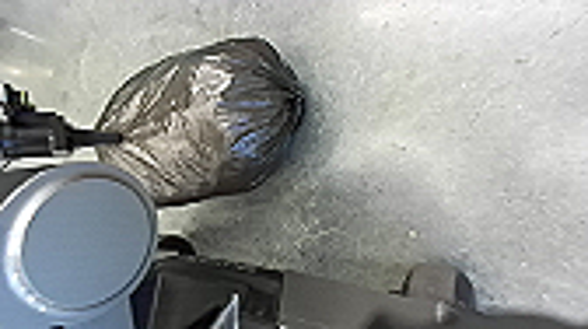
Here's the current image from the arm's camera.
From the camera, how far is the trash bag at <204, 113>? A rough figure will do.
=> 18 in
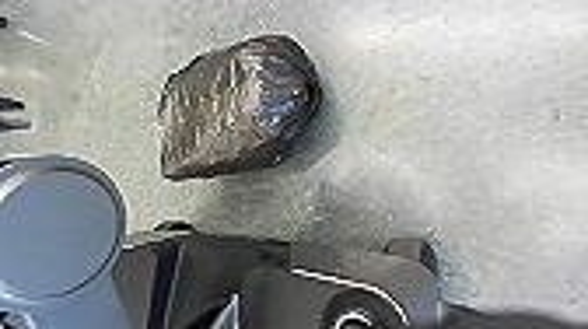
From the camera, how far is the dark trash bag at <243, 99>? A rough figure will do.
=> 22 in
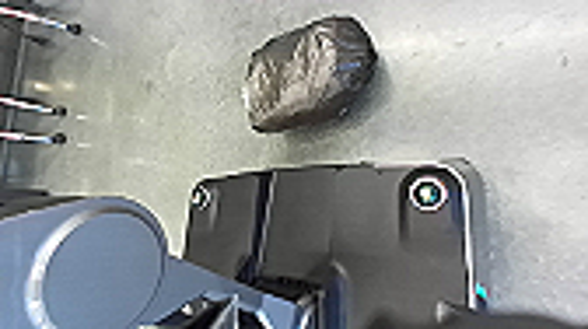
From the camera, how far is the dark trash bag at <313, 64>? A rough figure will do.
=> 30 in
